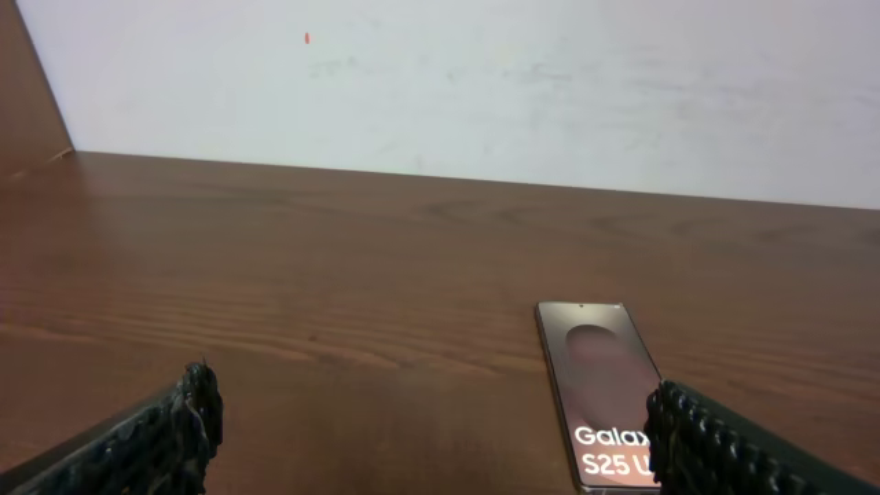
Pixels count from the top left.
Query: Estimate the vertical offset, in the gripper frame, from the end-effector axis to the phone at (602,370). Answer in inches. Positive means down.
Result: +5.7
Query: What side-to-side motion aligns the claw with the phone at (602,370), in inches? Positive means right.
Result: +4.5
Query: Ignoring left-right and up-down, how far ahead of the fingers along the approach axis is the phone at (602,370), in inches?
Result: 6.9
